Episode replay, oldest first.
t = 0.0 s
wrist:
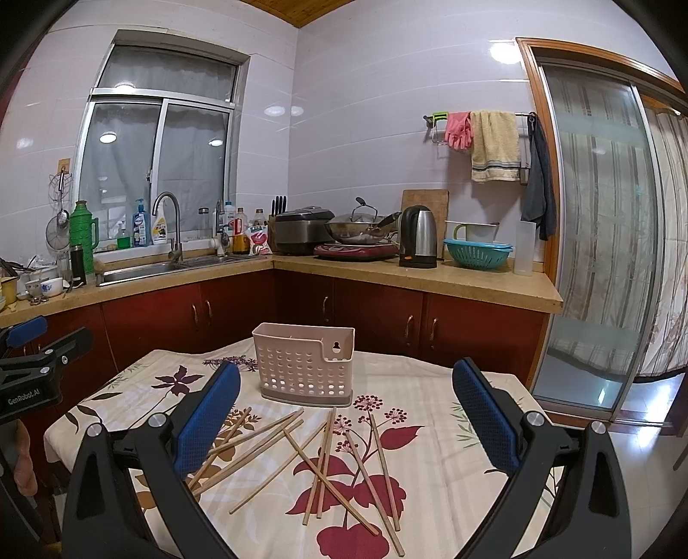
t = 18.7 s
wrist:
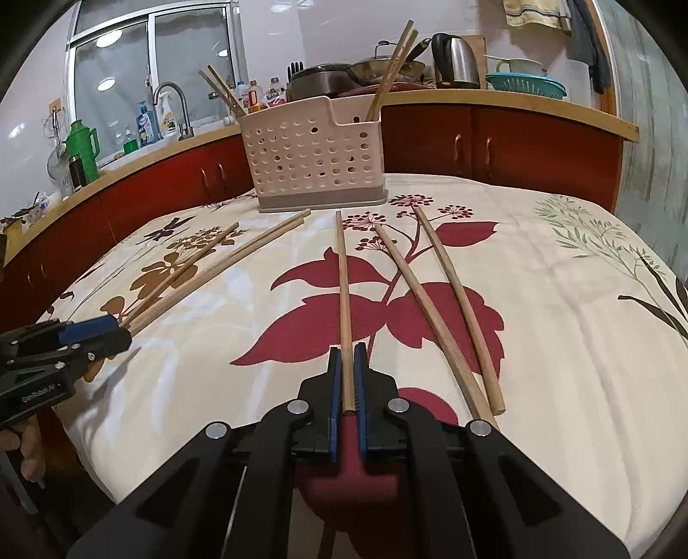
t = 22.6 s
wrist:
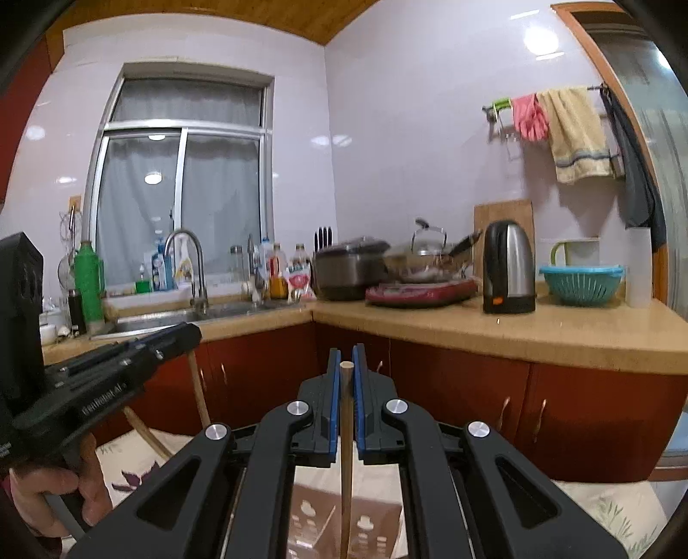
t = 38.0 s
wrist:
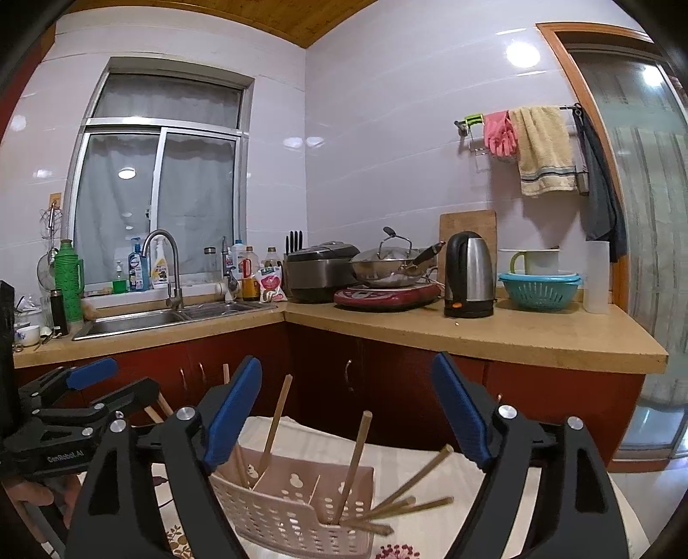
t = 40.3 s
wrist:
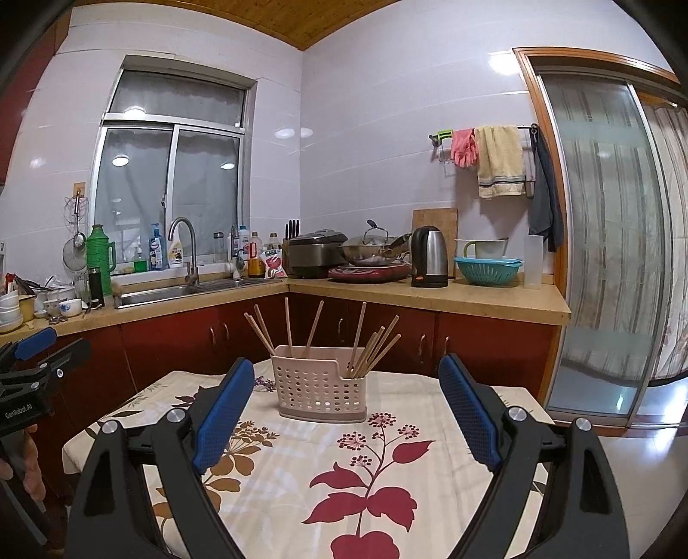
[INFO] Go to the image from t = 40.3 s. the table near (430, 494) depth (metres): 0.29
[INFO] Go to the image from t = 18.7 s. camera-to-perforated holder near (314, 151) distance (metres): 0.29
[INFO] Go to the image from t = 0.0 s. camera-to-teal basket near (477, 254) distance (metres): 0.91
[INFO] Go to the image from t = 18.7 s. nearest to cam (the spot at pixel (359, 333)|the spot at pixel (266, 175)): spot at pixel (359, 333)
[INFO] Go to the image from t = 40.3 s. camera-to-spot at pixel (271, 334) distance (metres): 1.18
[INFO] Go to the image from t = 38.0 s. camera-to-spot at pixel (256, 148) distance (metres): 1.43
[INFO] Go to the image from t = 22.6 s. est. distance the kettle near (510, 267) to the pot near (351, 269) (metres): 0.59
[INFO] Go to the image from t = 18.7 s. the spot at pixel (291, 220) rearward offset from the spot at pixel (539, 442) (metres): 0.22
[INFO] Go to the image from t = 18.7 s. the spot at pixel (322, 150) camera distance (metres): 0.29
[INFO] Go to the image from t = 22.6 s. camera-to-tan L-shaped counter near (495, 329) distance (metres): 0.46
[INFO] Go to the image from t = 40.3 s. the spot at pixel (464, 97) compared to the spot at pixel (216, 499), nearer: spot at pixel (216, 499)
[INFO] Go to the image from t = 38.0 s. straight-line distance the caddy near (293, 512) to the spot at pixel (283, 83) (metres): 2.25
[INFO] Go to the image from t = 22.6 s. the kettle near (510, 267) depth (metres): 0.53
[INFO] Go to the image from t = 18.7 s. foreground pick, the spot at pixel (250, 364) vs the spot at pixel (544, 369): spot at pixel (544, 369)
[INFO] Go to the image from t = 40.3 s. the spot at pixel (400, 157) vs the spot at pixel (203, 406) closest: spot at pixel (203, 406)
